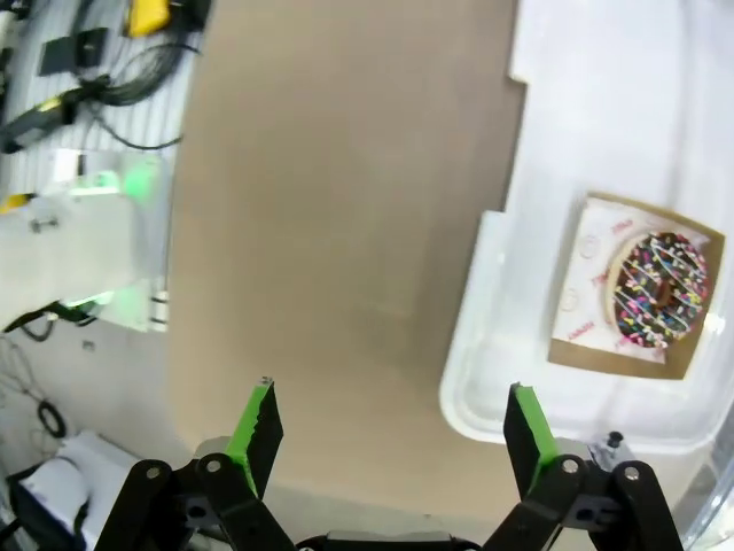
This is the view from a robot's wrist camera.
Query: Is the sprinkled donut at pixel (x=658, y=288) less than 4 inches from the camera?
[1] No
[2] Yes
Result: [1] No
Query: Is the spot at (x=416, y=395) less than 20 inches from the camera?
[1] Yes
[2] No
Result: [1] Yes
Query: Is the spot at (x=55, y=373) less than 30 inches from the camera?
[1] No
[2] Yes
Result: [1] No
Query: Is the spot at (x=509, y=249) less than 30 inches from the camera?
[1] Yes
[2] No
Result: [1] Yes
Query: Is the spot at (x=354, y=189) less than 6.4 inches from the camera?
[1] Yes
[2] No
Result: [2] No
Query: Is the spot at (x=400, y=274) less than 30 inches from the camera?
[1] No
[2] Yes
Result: [2] Yes
